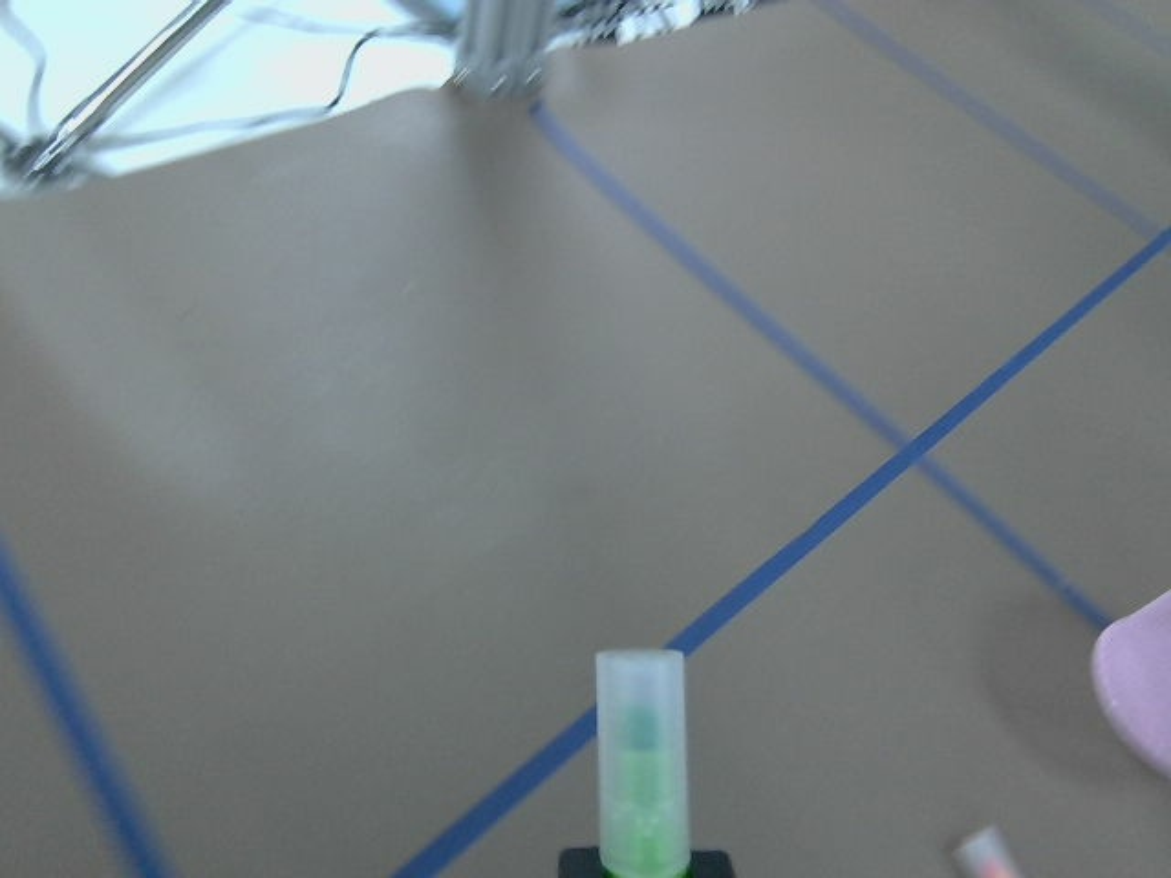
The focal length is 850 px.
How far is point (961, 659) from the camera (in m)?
0.397
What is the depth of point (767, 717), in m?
0.360
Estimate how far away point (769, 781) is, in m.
0.344
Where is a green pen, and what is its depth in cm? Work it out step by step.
Pixel: (641, 681)
Edge pixels: (598, 765), (684, 762)
Size in pixels = √((684 − 598)² + (765 − 762)²) = 86 px
Physical size ≈ 1.5 cm
Depth = focal length × physical size ÷ size in pixels = 850 × 1.5 ÷ 86 = 14.8 cm
